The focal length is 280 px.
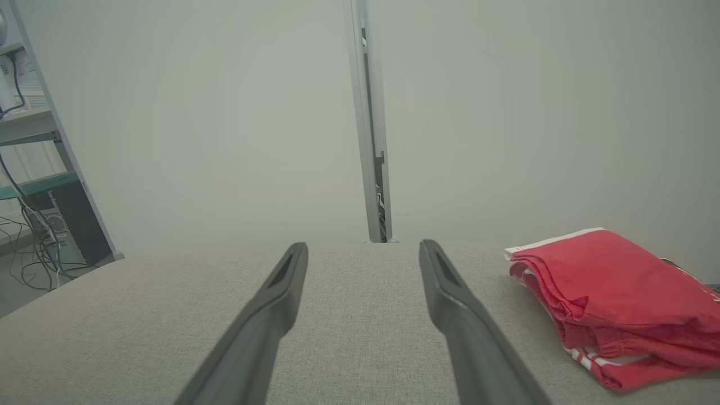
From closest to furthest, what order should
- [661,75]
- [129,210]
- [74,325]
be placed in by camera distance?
1. [74,325]
2. [661,75]
3. [129,210]

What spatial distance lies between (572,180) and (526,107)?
21.9 cm

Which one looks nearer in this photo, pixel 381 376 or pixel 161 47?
pixel 381 376

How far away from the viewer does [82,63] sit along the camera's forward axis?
2.418 feet

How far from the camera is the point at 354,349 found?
0.904 feet

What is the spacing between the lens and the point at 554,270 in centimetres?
25.9

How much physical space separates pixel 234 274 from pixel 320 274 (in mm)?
155

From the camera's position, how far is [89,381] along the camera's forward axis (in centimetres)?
28.4

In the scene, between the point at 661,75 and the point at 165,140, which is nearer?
the point at 661,75

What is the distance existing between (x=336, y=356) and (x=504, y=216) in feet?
2.047

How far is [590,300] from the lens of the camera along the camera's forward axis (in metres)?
0.216

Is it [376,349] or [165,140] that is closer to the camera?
[376,349]

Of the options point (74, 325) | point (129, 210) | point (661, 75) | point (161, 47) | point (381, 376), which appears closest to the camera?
point (381, 376)

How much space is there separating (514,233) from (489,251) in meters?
0.373

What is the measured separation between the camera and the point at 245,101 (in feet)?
2.387

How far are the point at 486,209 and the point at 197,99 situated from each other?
2.716 ft

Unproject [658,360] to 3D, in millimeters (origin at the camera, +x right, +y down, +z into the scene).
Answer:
(256, 136, 217)

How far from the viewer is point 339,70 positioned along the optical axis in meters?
0.663

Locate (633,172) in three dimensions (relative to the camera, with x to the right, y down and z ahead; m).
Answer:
(0.657, -0.065, 0.633)

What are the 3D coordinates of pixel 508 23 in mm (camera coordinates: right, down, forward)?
(323, -379, 579)

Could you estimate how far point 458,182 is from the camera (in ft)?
2.367

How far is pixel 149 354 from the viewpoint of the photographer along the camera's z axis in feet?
1.027

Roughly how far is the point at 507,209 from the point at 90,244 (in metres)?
1.658
